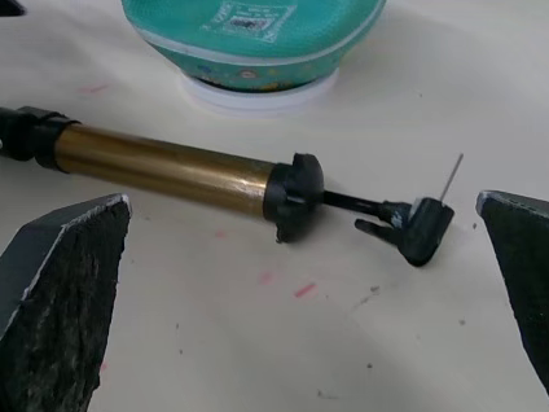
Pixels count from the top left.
[request] Depth of the spot at [266, 261] from the viewer, in inches? Digits only.
[reply] 9.4
[request] Depth reading at the spot at [91, 264], in inches? Digits only.
[reply] 3.2
[request] Who is nearer to the camera, the spot at [96, 106] or the spot at [96, 232]?
[reply] spot at [96, 232]
[request] Judge whether the spot at [304, 57] lies more than 8.2 inches away from the camera. Answer yes or no.
[reply] Yes.
[request] What distance is there between the spot at [91, 264] and the spot at [311, 8], in inches? Digits only.
[reply] 9.4
[request] Estimate the real-world distance between the spot at [96, 106] and the spot at [304, 57]. [inches] Digits only.
[reply] 5.7
[request] Please report the distance between the lens and the spot at [311, 8]. [inches] Digits only.
[reply] 11.1
[request] Determine the distance from the spot at [178, 158] to the spot at [266, 261]. [inches] Digits only.
[reply] 2.8
